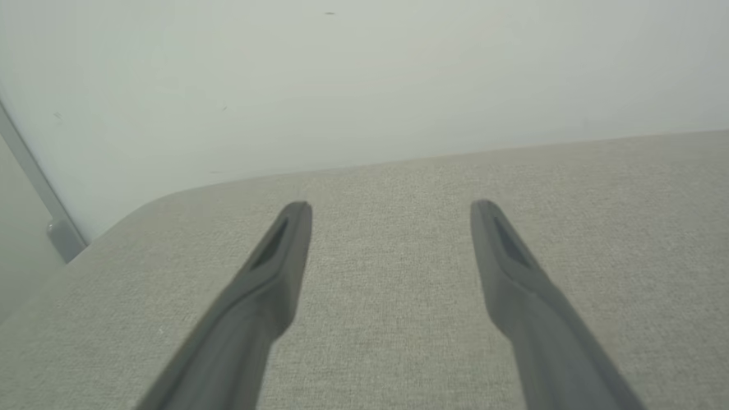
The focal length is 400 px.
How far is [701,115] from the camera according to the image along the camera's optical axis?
22.31 inches

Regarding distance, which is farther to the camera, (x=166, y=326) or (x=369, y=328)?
(x=166, y=326)

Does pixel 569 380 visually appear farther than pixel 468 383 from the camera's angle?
No

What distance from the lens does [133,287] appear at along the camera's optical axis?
1.196 ft

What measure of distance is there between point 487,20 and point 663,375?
1.646 ft

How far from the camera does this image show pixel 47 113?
2.441 ft

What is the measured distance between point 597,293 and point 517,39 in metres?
0.44

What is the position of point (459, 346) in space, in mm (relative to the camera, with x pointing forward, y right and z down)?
(236, 56, 83)

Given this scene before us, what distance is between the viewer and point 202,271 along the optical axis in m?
0.36

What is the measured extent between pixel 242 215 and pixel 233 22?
0.34 metres

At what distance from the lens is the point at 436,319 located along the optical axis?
0.26 m

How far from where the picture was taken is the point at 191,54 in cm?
64.2

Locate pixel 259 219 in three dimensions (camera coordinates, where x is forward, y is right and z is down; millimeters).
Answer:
(418, -104, 14)

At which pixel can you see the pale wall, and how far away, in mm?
(408, 24), 566 mm

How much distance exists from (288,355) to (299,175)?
28.3 cm

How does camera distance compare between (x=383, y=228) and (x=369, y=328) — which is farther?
(x=383, y=228)

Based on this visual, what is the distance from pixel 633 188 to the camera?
322 millimetres

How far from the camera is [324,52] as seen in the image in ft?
2.00
